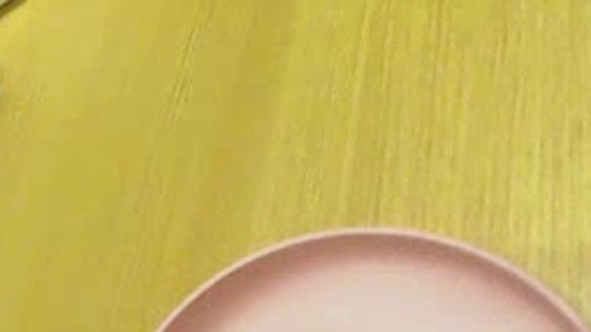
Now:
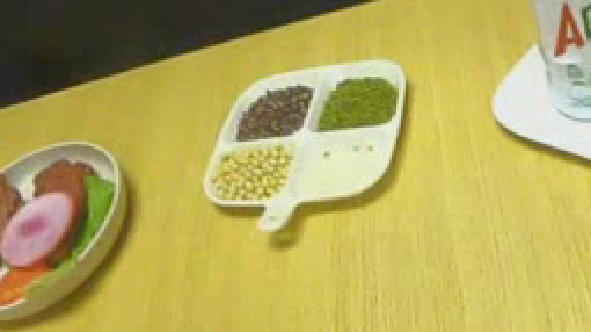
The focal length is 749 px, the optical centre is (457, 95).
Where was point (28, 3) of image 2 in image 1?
out of view
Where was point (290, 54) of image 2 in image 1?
out of view
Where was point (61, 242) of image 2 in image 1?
out of view
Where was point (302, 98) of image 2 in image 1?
out of view
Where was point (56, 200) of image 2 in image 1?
out of view
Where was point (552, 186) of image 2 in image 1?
out of view
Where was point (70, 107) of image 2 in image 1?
out of view
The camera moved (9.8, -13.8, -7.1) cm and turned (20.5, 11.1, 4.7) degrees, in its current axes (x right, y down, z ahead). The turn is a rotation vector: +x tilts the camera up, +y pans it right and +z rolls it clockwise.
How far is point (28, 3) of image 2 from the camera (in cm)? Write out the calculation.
Same point in image 1: out of view, so can't triangulate
Depth ~ 68.1 cm
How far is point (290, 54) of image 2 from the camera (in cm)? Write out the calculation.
Same point in image 1: out of view, so can't triangulate
Depth ~ 68.7 cm
